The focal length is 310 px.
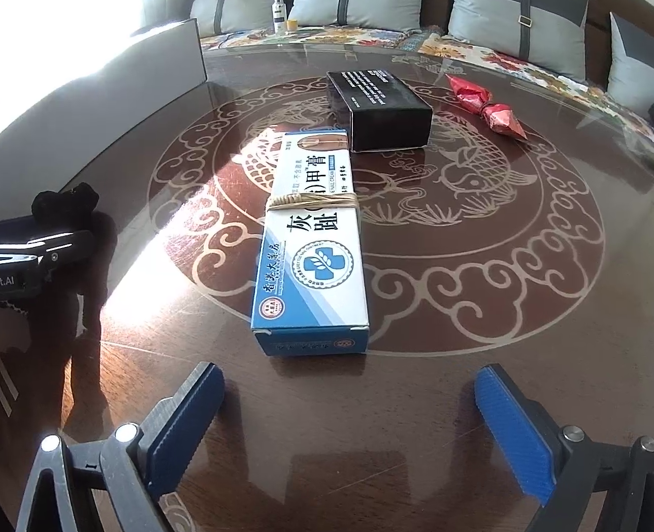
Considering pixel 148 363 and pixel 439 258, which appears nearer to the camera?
pixel 148 363

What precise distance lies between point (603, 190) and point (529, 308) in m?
0.18

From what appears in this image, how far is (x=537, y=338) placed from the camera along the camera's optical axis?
0.381 feet

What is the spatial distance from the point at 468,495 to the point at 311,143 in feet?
0.63

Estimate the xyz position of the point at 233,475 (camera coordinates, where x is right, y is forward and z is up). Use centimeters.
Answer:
(-3.5, 9.1, -7.5)

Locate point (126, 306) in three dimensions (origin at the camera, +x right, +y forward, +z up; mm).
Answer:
(-106, 140, -20)

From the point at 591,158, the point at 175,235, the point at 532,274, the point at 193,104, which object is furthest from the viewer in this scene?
the point at 193,104

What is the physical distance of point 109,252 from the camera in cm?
16.6

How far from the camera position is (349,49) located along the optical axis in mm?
432

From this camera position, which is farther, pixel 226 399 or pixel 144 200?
pixel 144 200

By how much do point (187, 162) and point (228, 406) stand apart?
0.19 meters

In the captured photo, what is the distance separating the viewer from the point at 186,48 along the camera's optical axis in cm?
30.4

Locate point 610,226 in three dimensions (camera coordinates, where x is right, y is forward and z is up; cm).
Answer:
(20.8, 15.9, 3.2)

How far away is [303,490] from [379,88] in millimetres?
249

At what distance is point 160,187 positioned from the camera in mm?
203

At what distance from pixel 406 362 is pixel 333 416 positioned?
3.6 cm

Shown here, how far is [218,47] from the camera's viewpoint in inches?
34.72

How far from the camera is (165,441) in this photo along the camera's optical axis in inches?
2.63

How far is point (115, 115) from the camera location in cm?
25.9

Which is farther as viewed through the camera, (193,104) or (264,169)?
(193,104)

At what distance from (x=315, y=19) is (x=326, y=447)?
4.437 ft

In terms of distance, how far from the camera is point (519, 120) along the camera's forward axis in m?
0.26

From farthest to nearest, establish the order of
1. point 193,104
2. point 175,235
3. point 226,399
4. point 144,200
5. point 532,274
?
point 193,104
point 144,200
point 175,235
point 532,274
point 226,399
